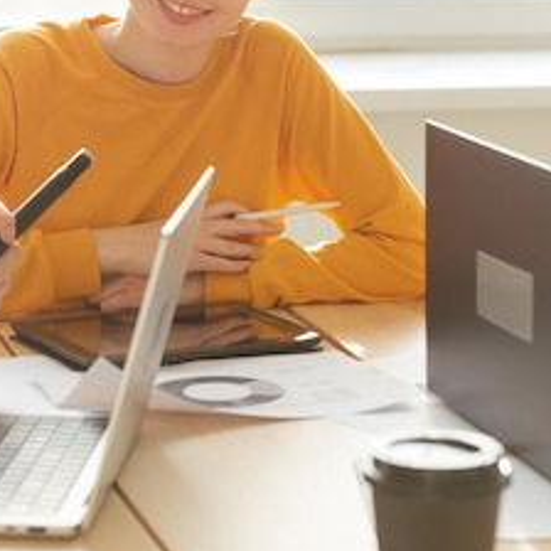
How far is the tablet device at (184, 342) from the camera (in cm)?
186.0
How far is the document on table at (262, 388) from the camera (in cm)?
167.5
